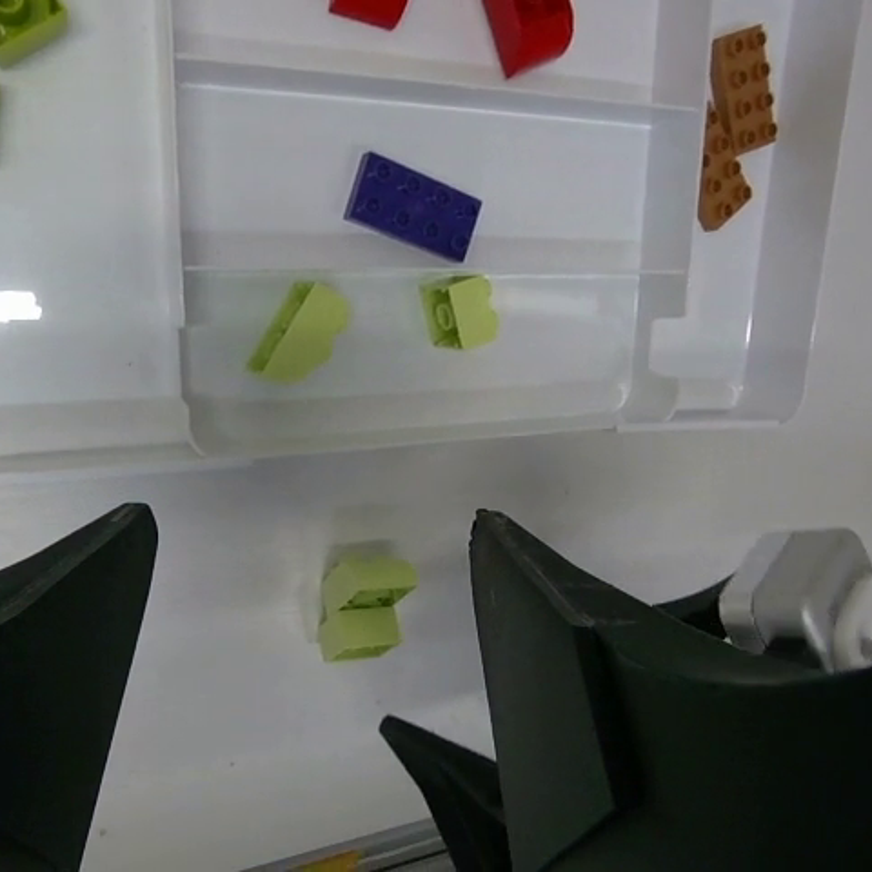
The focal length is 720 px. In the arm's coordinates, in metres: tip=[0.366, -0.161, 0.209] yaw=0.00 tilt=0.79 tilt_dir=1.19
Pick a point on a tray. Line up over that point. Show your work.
Tray: pixel (645, 318)
Spot straight below the gripper: (170, 414)
Error right in the image ~ 0.261 m
Error up in the image ~ 0.046 m
Image right, in the arm's axes = (cos(yaw), sin(yaw)) = (cos(0.00), sin(0.00)) = (1.000, 0.000)
Image up, in the arm's axes = (-sin(yaw), cos(yaw)) = (0.000, 1.000)
Move = error right * image right + error up * image up = 0.261 * (1.000, 0.000) + 0.046 * (0.000, 1.000) = (0.261, 0.046) m
New position = tip + move = (0.366, -0.161) + (0.261, 0.046) = (0.627, -0.115) m
Length of the move = sqrt(0.261**2 + 0.046**2) = 0.265 m
Lined up already (within 0.02 m)? 0.265 >= 0.02, so no
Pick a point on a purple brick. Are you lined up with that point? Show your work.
Purple brick: pixel (402, 204)
Spot straight below the gripper: (170, 414)
Error right in the image ~ 0.107 m
Error up in the image ~ 0.097 m
Image right, in the arm's axes = (cos(yaw), sin(yaw)) = (cos(0.00), sin(0.00)) = (1.000, 0.000)
Image up, in the arm's axes = (-sin(yaw), cos(yaw)) = (0.000, 1.000)
Move = error right * image right + error up * image up = 0.107 * (1.000, 0.000) + 0.097 * (0.000, 1.000) = (0.107, 0.097) m
New position = tip + move = (0.366, -0.161) + (0.107, 0.097) = (0.473, -0.064) m
Length of the move = sqrt(0.107**2 + 0.097**2) = 0.144 m
Lined up (within 0.02 m)? 0.144 >= 0.02, so no
